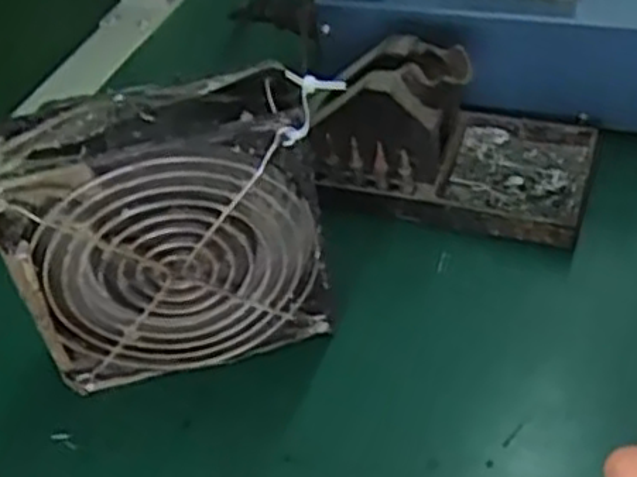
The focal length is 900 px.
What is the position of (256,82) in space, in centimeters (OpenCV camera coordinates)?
(-2.4, -6.0, 34.9)

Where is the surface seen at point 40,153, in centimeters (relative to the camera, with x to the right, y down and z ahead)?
(-10.0, -3.1, 32.7)

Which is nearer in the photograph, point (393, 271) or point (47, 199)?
point (47, 199)

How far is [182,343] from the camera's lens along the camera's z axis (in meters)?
0.387

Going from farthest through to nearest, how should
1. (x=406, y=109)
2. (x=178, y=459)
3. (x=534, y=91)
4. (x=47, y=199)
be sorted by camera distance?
1. (x=534, y=91)
2. (x=406, y=109)
3. (x=178, y=459)
4. (x=47, y=199)

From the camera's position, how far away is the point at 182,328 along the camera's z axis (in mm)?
379

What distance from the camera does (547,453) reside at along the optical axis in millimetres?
352

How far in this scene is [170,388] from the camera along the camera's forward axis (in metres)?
0.394

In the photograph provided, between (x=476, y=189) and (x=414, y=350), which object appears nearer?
(x=414, y=350)

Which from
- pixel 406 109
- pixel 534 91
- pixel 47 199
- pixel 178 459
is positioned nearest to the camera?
pixel 47 199

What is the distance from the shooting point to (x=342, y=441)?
0.368 metres

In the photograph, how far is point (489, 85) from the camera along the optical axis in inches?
18.70

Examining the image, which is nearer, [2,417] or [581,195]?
[2,417]

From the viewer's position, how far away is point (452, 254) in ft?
1.429

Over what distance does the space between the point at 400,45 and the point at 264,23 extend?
0.408 feet

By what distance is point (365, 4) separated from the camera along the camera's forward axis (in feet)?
1.544

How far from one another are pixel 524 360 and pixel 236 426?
12.6cm

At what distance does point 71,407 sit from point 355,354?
0.125 metres

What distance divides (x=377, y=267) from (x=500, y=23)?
138mm

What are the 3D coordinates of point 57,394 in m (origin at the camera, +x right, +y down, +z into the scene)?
(-0.114, 0.068, 0.394)

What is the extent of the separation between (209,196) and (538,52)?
0.209 m

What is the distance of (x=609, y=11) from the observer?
44.2cm

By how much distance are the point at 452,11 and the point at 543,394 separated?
19.9cm
